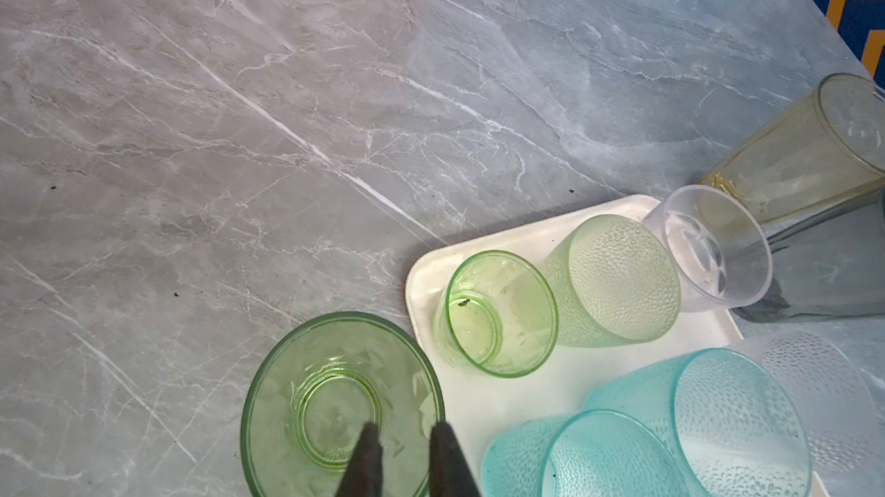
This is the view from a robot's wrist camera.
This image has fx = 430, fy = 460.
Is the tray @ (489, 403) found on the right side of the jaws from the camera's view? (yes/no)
Yes

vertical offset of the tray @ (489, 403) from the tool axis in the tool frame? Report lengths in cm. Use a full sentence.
For the arm to point straight at the tray @ (489, 403), its up/down shift in the gripper's frame is 18.0cm down.

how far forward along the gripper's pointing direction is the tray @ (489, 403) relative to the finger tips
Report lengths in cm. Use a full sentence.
Depth-wise, along the approach, the tray @ (489, 403) lies in front of the fingers by 16.1cm.

